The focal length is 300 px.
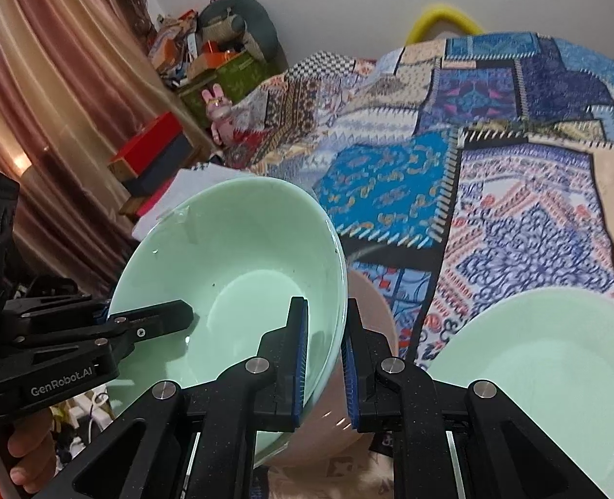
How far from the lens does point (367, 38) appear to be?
1234 mm

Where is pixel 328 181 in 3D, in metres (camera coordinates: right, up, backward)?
(0.028, 0.086, -0.375)

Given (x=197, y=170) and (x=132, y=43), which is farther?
(x=132, y=43)

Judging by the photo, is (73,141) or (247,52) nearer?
(73,141)

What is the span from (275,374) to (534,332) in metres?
0.179

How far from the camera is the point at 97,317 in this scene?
6.13 inches

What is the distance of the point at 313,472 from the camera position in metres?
0.170

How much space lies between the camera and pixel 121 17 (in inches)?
46.31

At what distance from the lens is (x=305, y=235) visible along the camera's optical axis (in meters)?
0.141

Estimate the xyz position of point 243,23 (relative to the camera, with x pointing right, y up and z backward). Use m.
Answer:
(-0.354, 1.196, -1.243)

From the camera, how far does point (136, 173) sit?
2.789 feet

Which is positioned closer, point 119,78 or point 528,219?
point 528,219

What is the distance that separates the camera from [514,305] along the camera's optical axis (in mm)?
164

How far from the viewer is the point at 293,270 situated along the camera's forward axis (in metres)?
0.159

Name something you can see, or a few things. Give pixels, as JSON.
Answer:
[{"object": "pink plate", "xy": [370, 302]}]

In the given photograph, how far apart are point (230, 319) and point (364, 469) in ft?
0.442

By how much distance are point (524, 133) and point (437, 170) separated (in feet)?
0.406

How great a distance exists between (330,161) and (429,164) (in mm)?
254
